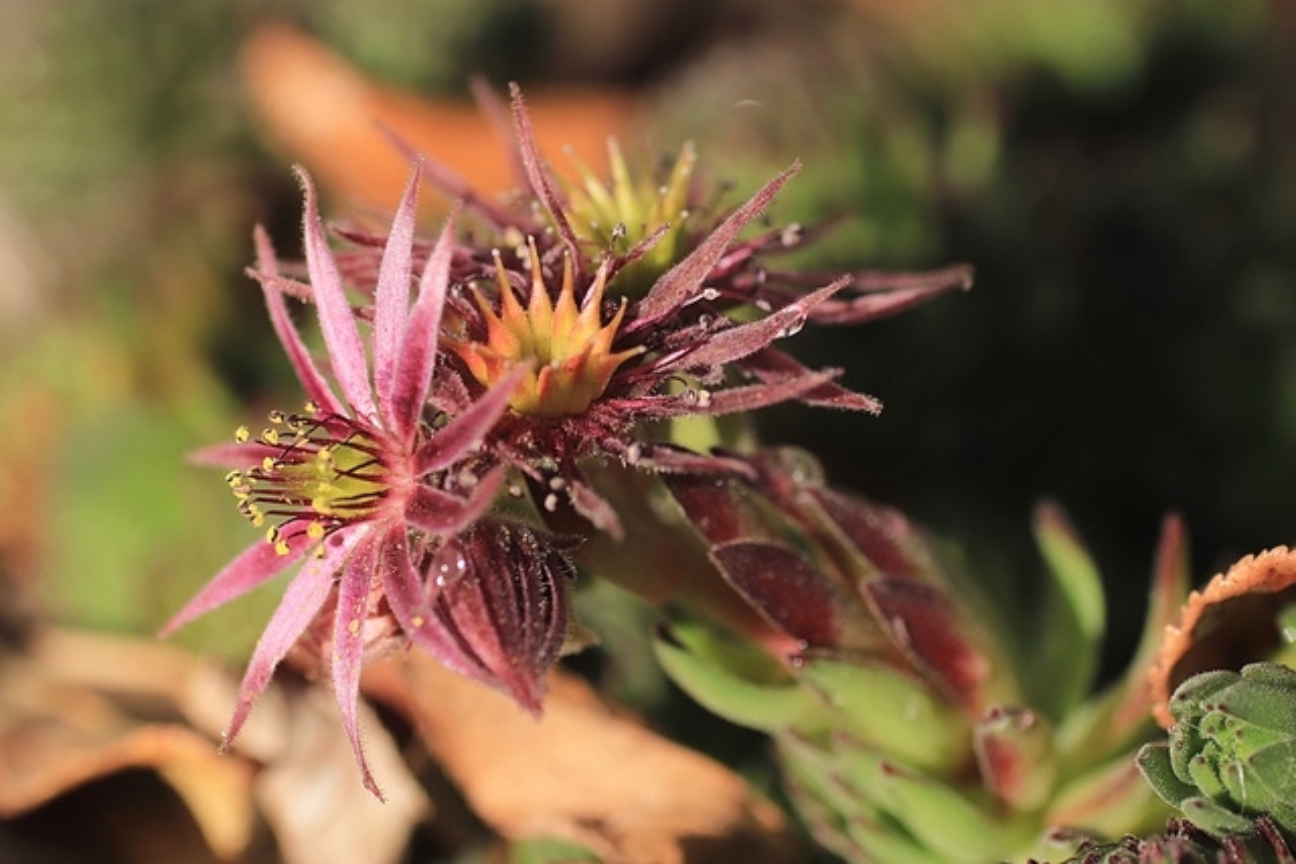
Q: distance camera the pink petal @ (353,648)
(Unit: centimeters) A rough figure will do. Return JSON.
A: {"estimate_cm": 7}
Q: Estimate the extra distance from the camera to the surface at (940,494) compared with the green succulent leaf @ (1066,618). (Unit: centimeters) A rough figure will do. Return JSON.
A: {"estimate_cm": 2}
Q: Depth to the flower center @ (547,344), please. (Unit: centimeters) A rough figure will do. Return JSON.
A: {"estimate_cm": 7}
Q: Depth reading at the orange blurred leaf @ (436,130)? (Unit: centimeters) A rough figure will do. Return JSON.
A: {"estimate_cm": 16}
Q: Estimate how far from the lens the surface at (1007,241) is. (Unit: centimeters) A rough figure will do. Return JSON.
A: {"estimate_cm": 11}
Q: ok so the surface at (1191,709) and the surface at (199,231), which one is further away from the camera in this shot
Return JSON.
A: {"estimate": "surface at (199,231)"}
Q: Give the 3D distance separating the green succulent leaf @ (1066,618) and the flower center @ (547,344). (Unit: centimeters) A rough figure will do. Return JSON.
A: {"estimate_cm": 3}
